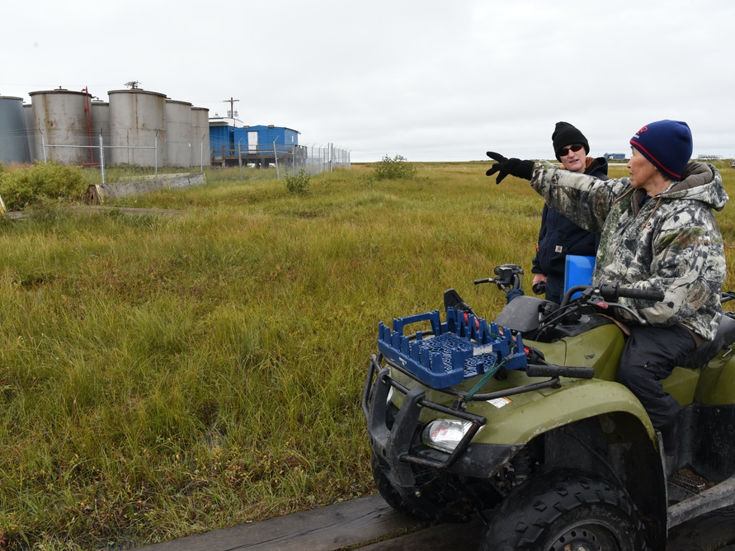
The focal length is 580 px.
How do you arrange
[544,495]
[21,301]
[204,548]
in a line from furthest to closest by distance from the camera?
1. [21,301]
2. [204,548]
3. [544,495]

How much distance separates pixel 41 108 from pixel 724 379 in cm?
2939

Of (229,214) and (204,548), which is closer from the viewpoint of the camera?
(204,548)

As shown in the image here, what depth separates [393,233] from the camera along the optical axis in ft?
25.5

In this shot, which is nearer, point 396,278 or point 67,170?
point 396,278

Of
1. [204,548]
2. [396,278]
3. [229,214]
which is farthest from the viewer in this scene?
[229,214]

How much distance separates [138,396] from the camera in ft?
11.4

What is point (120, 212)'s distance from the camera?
30.6 ft

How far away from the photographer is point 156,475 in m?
2.90

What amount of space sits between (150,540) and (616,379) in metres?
2.13

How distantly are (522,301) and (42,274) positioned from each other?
5266mm

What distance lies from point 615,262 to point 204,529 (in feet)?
7.20

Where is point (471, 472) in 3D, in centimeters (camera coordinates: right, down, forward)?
(33, 63, 184)

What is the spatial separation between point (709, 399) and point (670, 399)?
1.25 feet

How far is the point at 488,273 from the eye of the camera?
5961mm

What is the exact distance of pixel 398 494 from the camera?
261 cm

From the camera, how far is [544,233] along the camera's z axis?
3.76 m

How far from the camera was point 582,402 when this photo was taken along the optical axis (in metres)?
1.92

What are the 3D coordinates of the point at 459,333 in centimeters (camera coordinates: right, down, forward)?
(35, 22, 222)

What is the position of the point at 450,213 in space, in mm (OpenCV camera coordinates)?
(1525, -1142, 10617)

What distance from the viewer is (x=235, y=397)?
137 inches

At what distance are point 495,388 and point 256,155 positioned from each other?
34808mm

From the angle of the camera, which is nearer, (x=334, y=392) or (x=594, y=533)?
(x=594, y=533)
